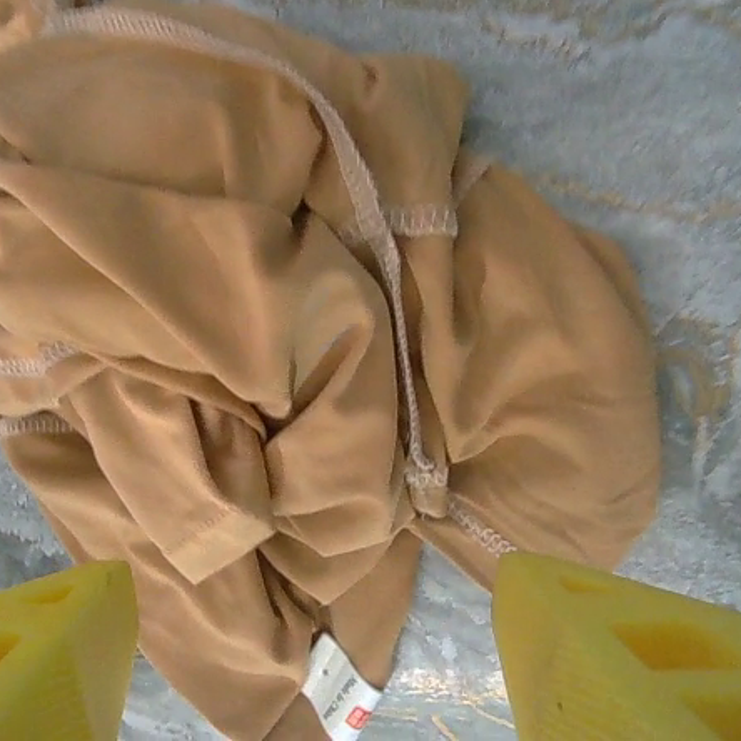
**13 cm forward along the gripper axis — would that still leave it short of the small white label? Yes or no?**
no

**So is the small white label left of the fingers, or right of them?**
right

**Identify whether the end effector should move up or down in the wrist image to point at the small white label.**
down

